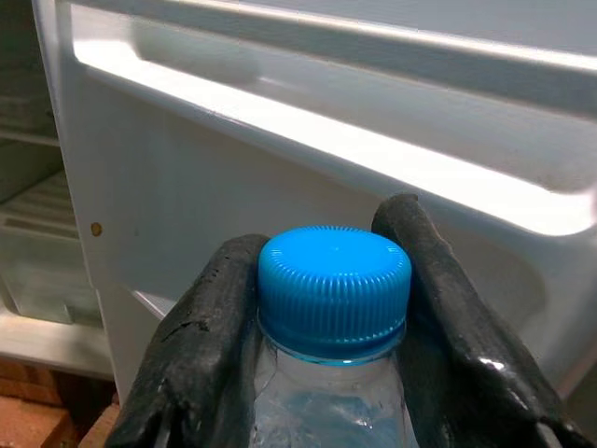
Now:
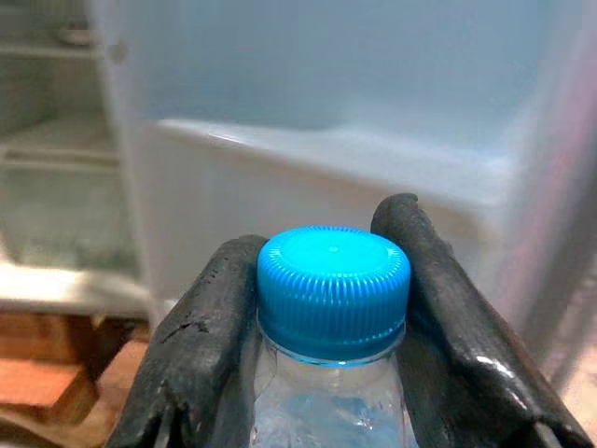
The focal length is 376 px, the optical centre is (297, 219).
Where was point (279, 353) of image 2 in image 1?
moved
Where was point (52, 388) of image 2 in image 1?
[38, 431]
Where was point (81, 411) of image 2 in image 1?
out of view
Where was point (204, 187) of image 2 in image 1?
hidden
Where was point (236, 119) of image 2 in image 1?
hidden
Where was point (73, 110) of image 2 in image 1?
hidden
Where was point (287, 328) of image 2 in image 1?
on the gripper
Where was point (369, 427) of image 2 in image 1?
moved
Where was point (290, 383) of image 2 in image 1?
moved
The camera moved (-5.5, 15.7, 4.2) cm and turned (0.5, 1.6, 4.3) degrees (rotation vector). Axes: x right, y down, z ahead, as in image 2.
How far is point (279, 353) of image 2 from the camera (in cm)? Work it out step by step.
Same point in image 1: it moved, so can't triangulate
Estimated depth: about 7.1 cm
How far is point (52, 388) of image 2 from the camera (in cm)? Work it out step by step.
Same point in image 1: (38, 431)
Lens distortion: small
Corrected for the turn = (38, 431) rotated by (-0.5, -1.6, -4.3) degrees = (38, 459)
Shift in y = 459 - 388 = 71 px
Pixels from centre = 459 - 219 = 240 px
Depth = (focal length * move down - pixels from centre * move ahead) / shift = (376 * 15.7 - 240 * 4.2) / 71 = (5903.2 - 1008) / 71 = 4895.2 / 71 = 68.9 cm
